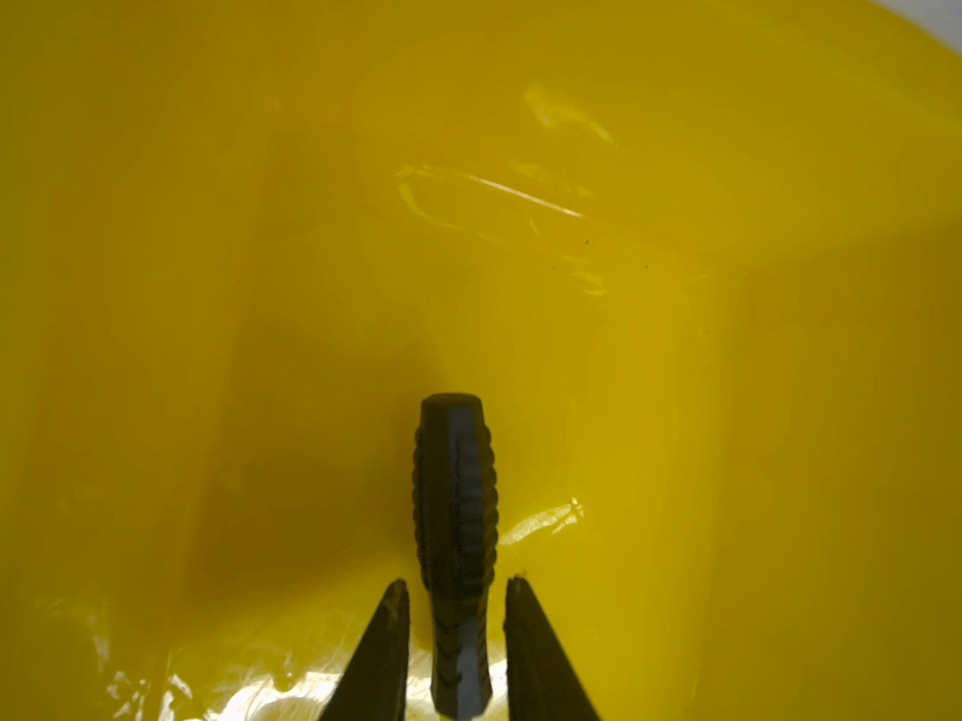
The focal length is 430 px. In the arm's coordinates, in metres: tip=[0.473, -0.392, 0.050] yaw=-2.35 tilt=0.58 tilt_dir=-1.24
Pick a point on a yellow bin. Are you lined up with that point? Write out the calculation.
Yellow bin: pixel (709, 227)
Spot straight below the gripper: (458, 613)
Offset right in the image ≈ 0.071 m
Offset up in the image ≈ 0.088 m
Image right, in the arm's axes = (cos(yaw), sin(yaw)) = (cos(-2.35), sin(-2.35)) = (-0.703, -0.711)
Image up, in the arm's axes = (-sin(yaw), cos(yaw)) = (0.711, -0.703)
Move = offset right * image right + offset up * image up = 0.071 * (-0.703, -0.711) + 0.088 * (0.711, -0.703) = (0.013, -0.112) m
Target = tip + move = (0.473, -0.392) + (0.013, -0.112) = (0.486, -0.504) m
Length of the move = sqrt(0.013^2 + (-0.112)^2) = 0.113 m
Lined up (within 0.02 m)? 0.113 >= 0.02, so no
